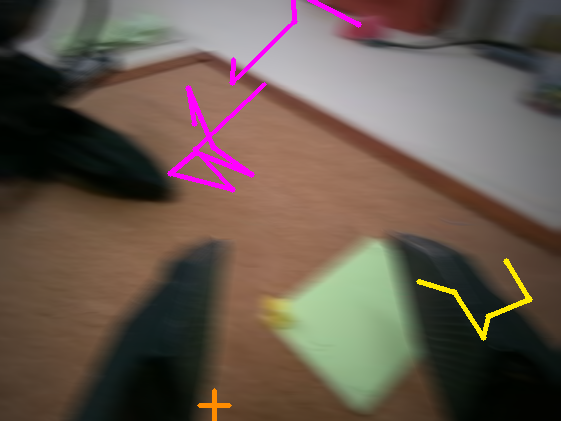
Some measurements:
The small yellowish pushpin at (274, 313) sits 13.7 cm from the camera.
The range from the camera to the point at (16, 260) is 16.2 cm.
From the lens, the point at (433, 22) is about 48.1 cm away.
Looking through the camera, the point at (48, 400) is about 11.9 cm away.
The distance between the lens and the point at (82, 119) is 19.0 cm.
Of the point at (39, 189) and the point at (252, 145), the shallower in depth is the point at (39, 189).
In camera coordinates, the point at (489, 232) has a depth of 18.9 cm.
